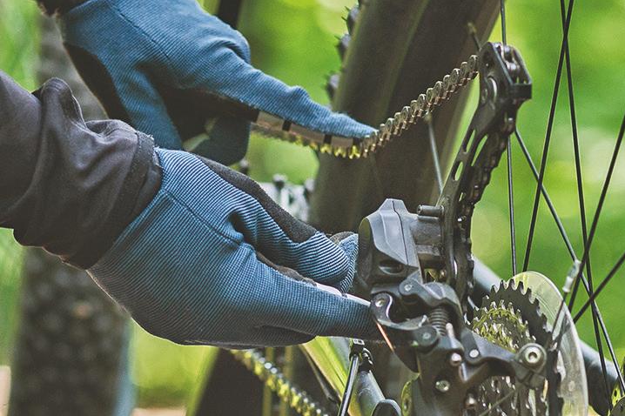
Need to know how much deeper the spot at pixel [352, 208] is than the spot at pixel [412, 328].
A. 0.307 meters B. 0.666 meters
A. 0.307 meters
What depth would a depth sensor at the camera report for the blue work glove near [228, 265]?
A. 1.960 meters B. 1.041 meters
B. 1.041 meters
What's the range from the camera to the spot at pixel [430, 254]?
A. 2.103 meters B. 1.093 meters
B. 1.093 meters
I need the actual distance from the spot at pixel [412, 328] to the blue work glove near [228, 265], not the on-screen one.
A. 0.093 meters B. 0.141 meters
A. 0.093 meters
